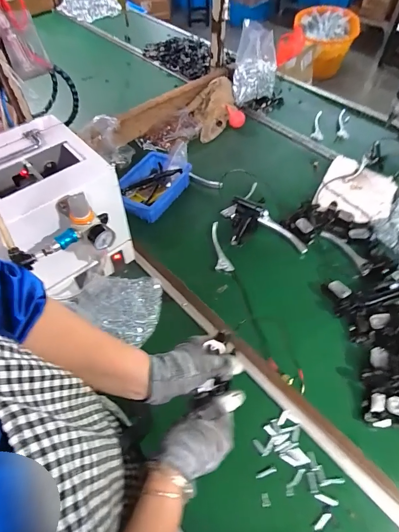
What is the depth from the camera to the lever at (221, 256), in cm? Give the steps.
Edge pixels: (213, 222), (231, 272)
Actual span across the line of sight ≈ 12.6 cm
Span in pixels = √((231 - 213)² + (272 - 222)²) = 53 px
Focal length ≈ 330 px
Depth = focal length · actual span / span in pixels = 330 · 12.6 / 53 = 78.5 cm
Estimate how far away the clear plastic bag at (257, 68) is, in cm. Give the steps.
Edge pixels: (256, 21), (241, 106)
Actual span across the line of sight ≈ 28.0 cm
Span in pixels = √((256 - 241)² + (106 - 21)²) = 86 px
Depth = focal length · actual span / span in pixels = 330 · 28.0 / 86 = 107.4 cm
